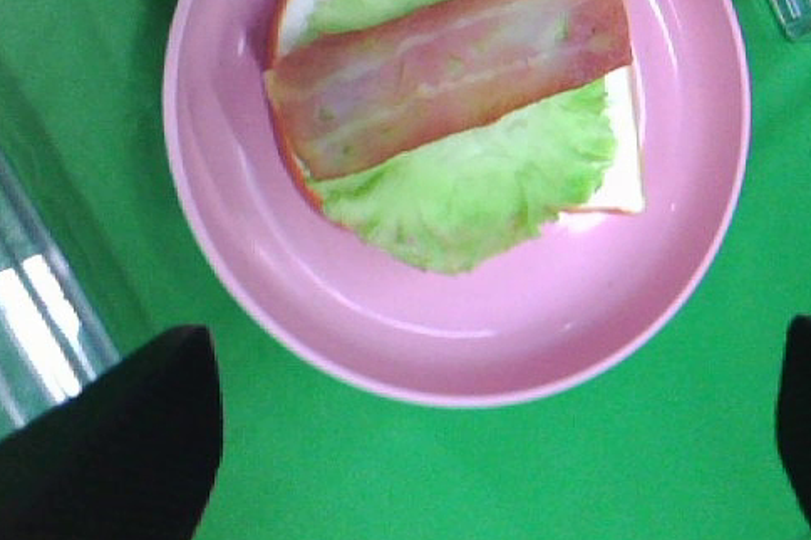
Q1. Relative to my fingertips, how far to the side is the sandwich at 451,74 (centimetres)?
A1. Left 1.3cm.

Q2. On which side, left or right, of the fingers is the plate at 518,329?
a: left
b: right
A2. b: right

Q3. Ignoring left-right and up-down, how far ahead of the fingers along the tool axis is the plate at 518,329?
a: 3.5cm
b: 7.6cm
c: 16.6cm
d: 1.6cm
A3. c: 16.6cm

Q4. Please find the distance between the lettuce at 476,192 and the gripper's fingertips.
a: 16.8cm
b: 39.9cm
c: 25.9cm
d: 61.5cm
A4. a: 16.8cm

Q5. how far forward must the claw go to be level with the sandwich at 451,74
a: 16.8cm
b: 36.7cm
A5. a: 16.8cm

